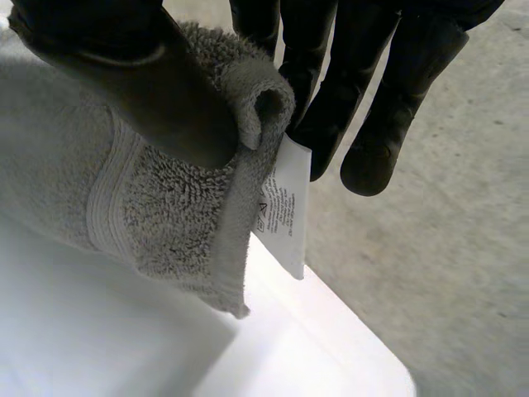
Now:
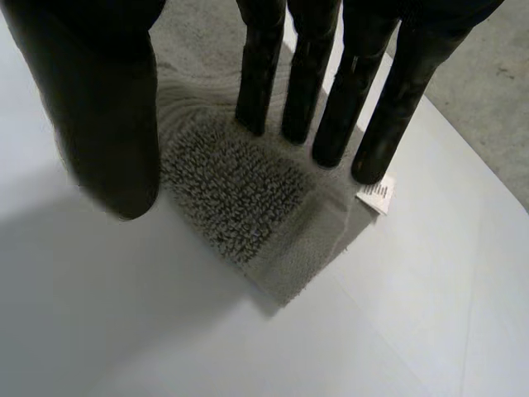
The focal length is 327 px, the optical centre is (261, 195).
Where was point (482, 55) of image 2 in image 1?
[348, 245]
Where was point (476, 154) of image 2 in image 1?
[360, 321]
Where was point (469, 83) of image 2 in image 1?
[344, 264]
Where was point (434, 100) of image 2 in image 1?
[321, 275]
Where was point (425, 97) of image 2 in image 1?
[314, 273]
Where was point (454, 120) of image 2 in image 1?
[339, 292]
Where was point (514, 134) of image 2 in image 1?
[384, 305]
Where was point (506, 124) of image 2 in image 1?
[377, 297]
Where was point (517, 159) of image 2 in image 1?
[392, 326]
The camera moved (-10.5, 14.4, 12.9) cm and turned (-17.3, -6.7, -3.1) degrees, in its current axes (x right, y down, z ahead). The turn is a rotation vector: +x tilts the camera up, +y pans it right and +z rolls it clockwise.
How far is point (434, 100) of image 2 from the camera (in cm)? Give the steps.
Match in image 1: (321, 275)
Lens distortion: small
Corrected for the turn = (321, 275) rotated by (17.3, 6.7, 3.1) degrees = (358, 180)
Disparity in y = 180 − 100 = 80 px
Pixels from centre = 180 − 195 = -15 px
Depth = (focal length × move down − pixels from centre × move ahead) / disparity = (327 × 14.4 − (-15) × 12.9) / 80 = (4708.8 − (-193.5)) / 80 = 4902.3 / 80 = 61.3 cm
